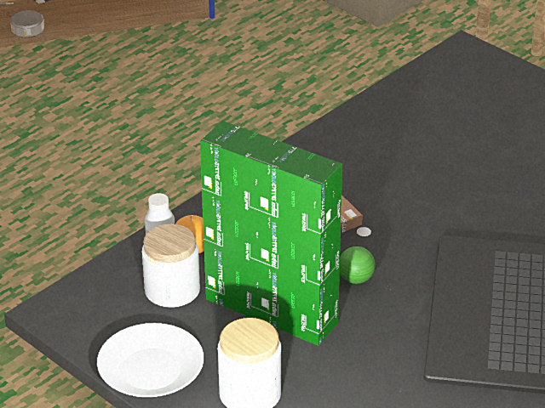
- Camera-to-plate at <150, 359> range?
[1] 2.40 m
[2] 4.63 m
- [1] 2.40 m
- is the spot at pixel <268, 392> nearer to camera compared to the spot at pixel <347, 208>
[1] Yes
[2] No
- [1] Yes
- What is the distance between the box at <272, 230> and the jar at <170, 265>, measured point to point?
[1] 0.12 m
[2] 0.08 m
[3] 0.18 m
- [3] 0.18 m
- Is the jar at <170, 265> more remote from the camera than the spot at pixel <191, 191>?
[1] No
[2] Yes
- [1] No
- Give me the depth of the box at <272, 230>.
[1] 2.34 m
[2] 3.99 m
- [1] 2.34 m
